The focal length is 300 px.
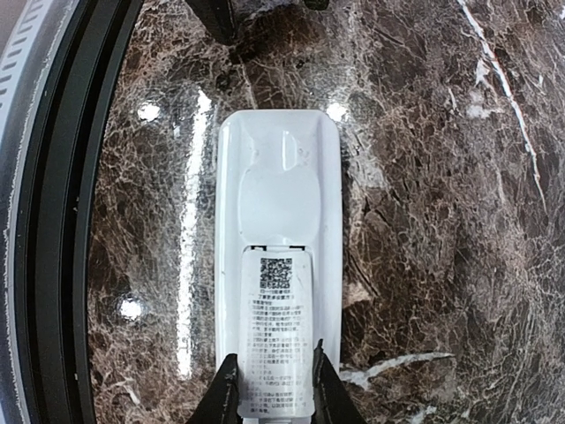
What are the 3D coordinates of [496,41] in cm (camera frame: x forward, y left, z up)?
(13.4, -14.0, 10.8)

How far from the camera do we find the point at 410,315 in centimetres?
12.1

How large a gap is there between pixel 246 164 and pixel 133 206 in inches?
2.39

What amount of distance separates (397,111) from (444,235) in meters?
0.062

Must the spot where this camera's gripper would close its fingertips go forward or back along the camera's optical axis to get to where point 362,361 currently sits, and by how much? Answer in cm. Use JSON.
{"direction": "forward", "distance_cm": 2.6}

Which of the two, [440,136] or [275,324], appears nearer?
[275,324]

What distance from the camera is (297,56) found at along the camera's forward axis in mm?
135

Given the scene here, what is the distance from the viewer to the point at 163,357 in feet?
0.403

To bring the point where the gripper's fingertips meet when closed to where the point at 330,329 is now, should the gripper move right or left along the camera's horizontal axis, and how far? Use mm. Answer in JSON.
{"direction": "right", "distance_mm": 21}

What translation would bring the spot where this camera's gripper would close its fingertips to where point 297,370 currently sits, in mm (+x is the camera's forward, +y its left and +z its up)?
(-10, -7, 4)

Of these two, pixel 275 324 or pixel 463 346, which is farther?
pixel 463 346

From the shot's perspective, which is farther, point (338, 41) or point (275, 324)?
point (338, 41)

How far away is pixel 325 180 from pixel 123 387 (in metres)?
0.138

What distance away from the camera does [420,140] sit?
12.9cm

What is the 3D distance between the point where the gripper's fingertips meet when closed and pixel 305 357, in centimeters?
1.4

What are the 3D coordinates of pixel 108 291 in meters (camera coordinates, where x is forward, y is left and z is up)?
(0.127, 0.080, -0.038)

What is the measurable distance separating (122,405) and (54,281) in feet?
0.243

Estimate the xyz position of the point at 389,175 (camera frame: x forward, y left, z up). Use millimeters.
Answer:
(128, -51, 17)

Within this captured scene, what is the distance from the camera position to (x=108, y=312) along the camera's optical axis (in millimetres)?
126

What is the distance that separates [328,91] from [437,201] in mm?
72

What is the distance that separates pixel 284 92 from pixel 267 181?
52 millimetres

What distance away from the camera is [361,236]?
0.125 m

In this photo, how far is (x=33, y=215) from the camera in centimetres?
13.1

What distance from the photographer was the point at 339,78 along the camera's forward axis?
133mm

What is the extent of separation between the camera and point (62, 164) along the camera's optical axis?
0.439ft
